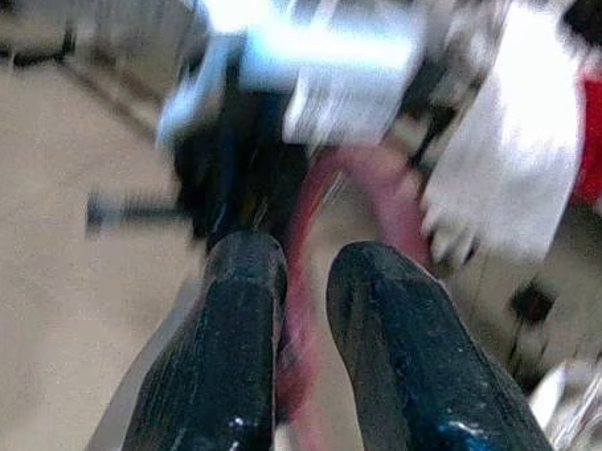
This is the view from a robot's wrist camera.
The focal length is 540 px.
The estimated distance from the surface at x=578, y=394 to the surface at x=559, y=415 is 4 cm.
The surface at x=367, y=320 has a depth from the camera of 8 cm.
Seen from the camera, the surface at x=572, y=191 lies at a depth of 87 cm.
Seen from the camera, the surface at x=511, y=411 lies at a depth of 6 cm.
The 3D distance between the surface at x=500, y=17 and the surface at x=511, y=411 comes to 98 cm.
From the viewpoint of this photo, the surface at x=559, y=415 is 50 cm away.
Between the surface at x=385, y=324 and the surface at x=578, y=394, the one that lies farther from the camera is the surface at x=578, y=394.
The surface at x=367, y=320 and the surface at x=572, y=191 sit about 90 cm from each other.
